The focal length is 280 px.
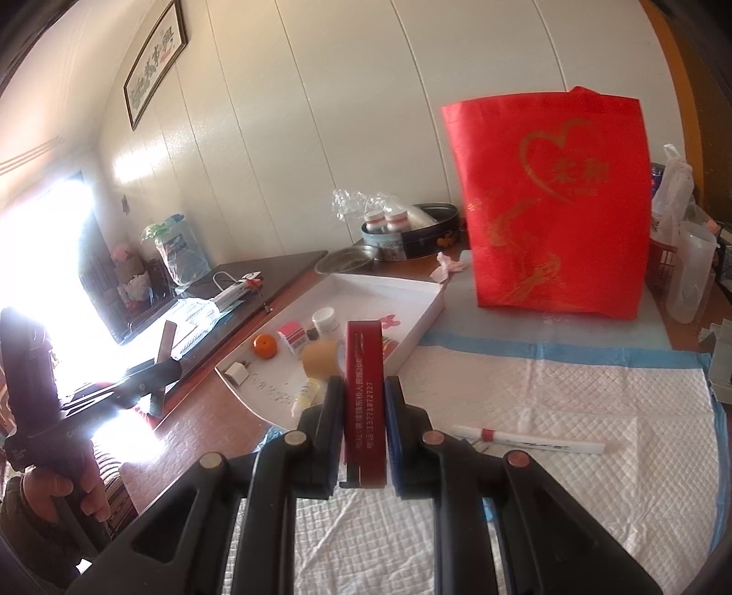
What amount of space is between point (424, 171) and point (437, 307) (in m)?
0.524

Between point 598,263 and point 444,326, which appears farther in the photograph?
point 444,326

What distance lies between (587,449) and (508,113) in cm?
34.8

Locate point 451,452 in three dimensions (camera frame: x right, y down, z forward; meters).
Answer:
(0.025, 0.040, 0.069)

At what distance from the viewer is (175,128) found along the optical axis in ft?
3.613

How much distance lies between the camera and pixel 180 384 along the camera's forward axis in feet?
1.943

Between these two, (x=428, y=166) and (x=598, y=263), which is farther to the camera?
(x=428, y=166)

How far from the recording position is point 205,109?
0.940 metres

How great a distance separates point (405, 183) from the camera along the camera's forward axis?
79.3 cm

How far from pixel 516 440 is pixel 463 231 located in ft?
1.761

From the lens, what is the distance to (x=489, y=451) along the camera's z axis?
0.732 ft

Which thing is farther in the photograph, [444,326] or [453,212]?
[453,212]

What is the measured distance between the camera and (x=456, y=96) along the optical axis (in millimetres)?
559

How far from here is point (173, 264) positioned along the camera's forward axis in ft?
4.727

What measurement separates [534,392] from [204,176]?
5.290 ft

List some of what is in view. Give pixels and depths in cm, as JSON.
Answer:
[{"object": "dark red lighter", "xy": [365, 403], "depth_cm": 10.8}]

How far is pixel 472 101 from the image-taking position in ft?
0.767

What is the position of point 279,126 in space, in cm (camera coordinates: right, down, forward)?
(-31.2, -67.8, 85.7)
